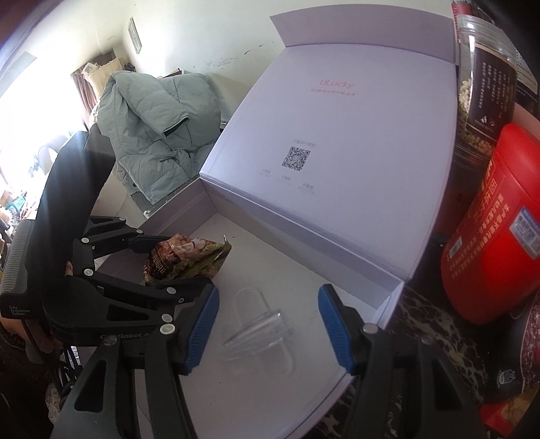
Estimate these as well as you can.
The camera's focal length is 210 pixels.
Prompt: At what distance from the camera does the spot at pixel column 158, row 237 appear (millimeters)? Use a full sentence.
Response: Looking through the camera, the spot at pixel column 158, row 237 is about 179 mm away.

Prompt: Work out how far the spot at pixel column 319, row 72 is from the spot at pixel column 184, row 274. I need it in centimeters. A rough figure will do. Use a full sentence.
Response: The spot at pixel column 319, row 72 and the spot at pixel column 184, row 274 are 24 cm apart.

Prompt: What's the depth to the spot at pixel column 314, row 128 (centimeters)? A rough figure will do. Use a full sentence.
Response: Measured from the camera, the spot at pixel column 314, row 128 is 15 cm away.

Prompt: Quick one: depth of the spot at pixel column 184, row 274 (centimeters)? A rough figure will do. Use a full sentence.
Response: In this image, the depth of the spot at pixel column 184, row 274 is roughly 16 cm.

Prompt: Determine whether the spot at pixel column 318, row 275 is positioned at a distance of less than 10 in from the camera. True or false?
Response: true

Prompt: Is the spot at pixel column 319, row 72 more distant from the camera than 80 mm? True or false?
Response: true

